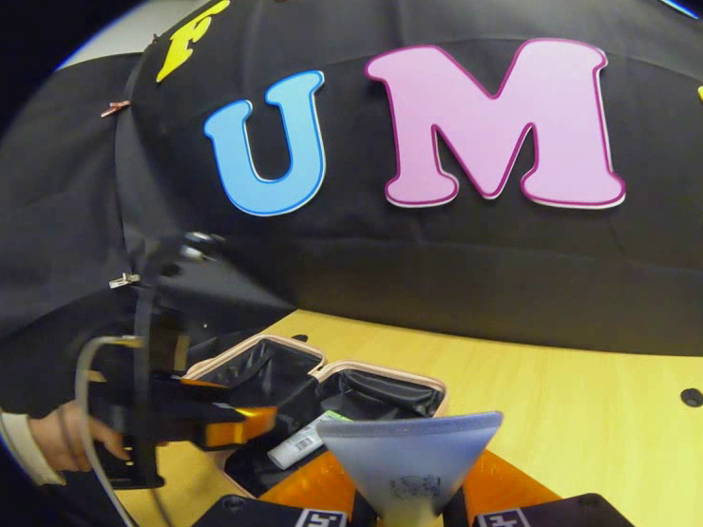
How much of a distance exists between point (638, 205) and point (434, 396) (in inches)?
17.27

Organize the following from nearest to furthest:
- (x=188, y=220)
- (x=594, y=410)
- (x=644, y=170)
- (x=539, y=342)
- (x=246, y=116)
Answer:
(x=644, y=170) → (x=594, y=410) → (x=539, y=342) → (x=246, y=116) → (x=188, y=220)

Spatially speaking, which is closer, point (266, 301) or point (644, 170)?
point (644, 170)

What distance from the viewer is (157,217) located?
0.711m

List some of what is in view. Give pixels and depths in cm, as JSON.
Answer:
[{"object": "open suitcase", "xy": [329, 395], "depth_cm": 46.7}]

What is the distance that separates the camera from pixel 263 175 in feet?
1.911

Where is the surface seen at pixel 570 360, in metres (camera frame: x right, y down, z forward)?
(0.398, 0.195, 0.425)

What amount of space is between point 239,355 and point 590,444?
0.657 m

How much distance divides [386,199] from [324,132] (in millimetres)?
177

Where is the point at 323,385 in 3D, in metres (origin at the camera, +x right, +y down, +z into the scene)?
(-0.053, 0.225, 0.463)

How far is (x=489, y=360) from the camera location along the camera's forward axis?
1.621ft

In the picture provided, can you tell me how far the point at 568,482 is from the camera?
0.200m

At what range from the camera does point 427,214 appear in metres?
0.466

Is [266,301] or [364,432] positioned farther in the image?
[266,301]

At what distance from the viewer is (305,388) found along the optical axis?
43.5 centimetres

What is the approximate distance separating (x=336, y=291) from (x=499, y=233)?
0.384m

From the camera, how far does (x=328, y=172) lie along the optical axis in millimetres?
518

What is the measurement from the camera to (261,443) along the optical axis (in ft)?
1.213
